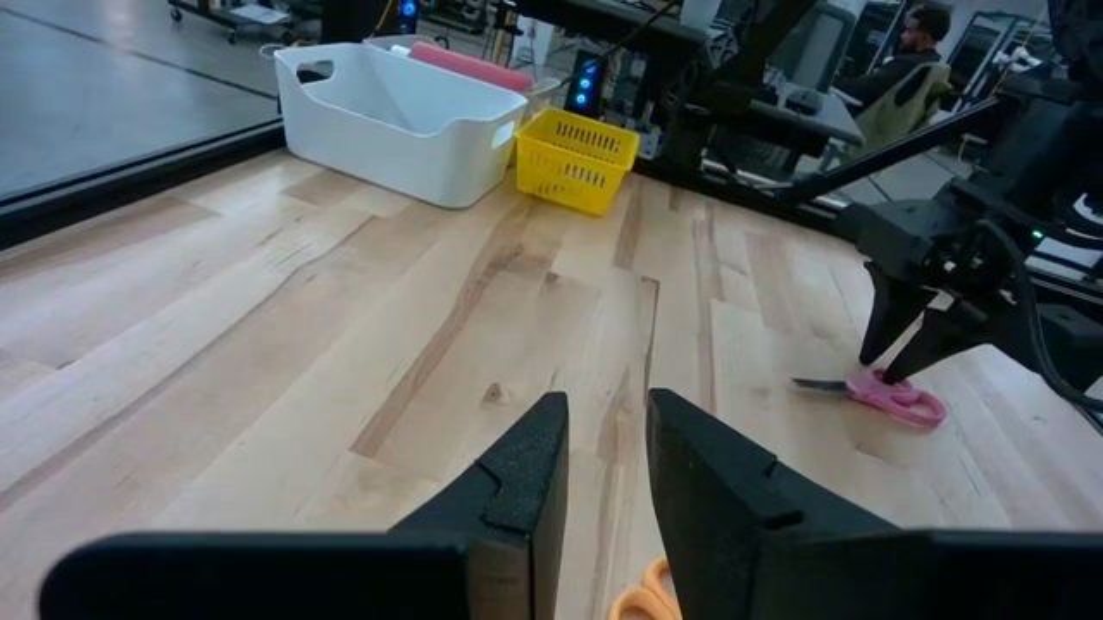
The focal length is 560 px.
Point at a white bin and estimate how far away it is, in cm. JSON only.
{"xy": [407, 109], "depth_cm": 57.9}
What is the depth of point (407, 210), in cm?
46.2
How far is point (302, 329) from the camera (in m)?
0.31
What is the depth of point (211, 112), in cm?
264.2
